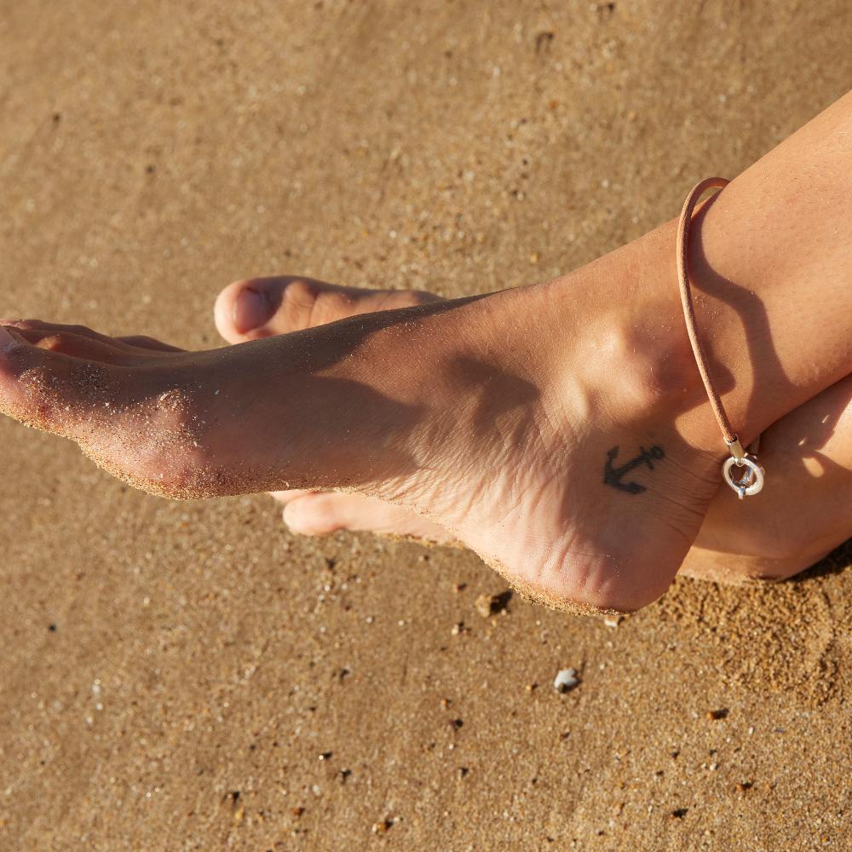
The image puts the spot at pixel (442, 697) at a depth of 54.3 cm.
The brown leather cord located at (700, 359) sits 44.5 cm from the camera.
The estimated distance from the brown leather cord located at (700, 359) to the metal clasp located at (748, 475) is 4.8 cm.
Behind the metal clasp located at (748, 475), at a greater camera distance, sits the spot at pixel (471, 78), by 19.3 cm.
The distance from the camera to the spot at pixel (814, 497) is 47.3 cm.
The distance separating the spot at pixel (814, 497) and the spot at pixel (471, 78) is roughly 28.8 cm.
